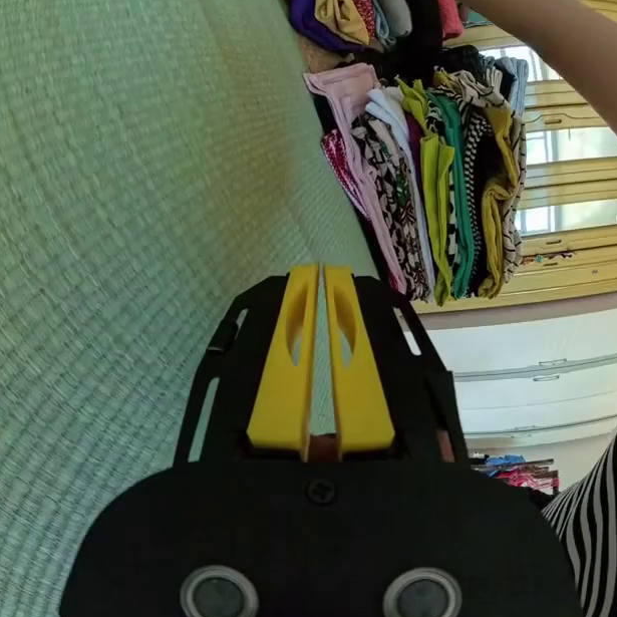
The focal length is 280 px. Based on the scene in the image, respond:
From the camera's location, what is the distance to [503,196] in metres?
0.438

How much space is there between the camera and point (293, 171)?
0.324m

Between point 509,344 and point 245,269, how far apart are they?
280.3 cm

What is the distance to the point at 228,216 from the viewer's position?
22.4cm

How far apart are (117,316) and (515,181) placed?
0.621m

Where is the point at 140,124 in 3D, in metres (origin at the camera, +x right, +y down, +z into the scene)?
(-0.115, -0.119, 0.144)

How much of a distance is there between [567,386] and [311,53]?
3755 millimetres

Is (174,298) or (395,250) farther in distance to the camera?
(395,250)

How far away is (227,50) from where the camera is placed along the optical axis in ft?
0.690

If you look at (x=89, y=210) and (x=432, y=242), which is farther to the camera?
(x=432, y=242)

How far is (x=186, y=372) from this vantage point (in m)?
0.177

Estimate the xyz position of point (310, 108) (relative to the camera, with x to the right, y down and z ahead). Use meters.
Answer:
(0.000, -0.320, 0.384)

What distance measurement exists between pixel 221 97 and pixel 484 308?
2.481m

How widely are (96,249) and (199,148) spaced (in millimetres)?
119

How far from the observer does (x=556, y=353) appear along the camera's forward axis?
2100mm

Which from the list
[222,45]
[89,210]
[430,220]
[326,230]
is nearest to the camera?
[89,210]

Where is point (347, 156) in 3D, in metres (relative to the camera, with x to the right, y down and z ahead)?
(0.067, -0.263, 0.440)

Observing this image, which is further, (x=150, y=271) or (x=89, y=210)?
(x=150, y=271)

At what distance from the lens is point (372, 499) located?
49 millimetres

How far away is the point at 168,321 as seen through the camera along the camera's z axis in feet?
0.552

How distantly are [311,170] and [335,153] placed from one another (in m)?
0.089

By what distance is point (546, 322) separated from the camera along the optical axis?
193.3 cm

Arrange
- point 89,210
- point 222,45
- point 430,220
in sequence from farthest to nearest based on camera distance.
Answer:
point 430,220, point 222,45, point 89,210
